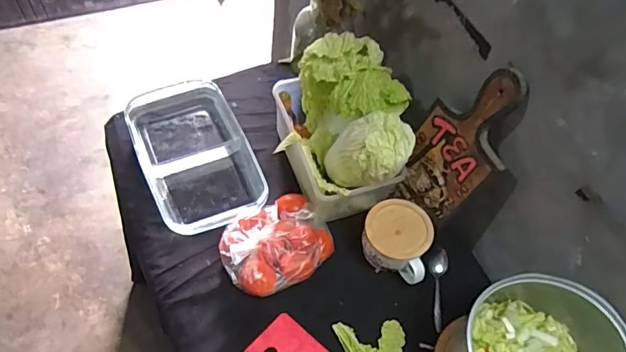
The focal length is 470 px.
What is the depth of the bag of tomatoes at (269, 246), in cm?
72.5
